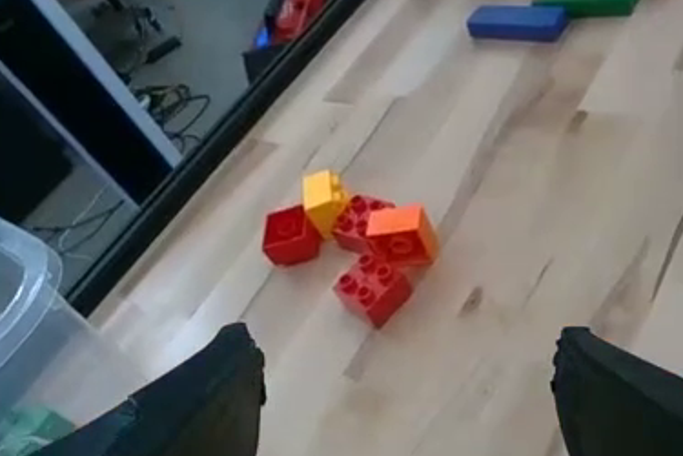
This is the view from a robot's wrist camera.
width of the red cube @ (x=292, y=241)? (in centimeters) Roughly 3.8 centimeters
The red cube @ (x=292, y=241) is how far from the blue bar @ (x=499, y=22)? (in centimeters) Roughly 24.0 centimeters
